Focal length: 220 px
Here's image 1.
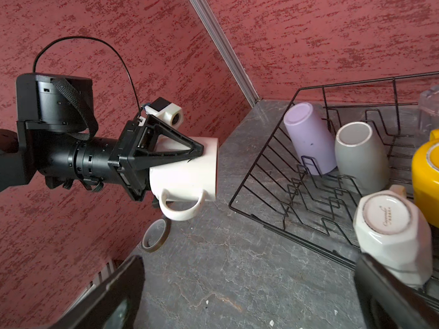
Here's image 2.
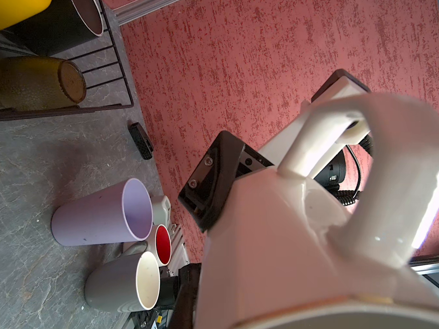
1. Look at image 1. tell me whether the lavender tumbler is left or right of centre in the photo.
right
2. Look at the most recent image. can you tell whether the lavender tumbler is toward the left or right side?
left
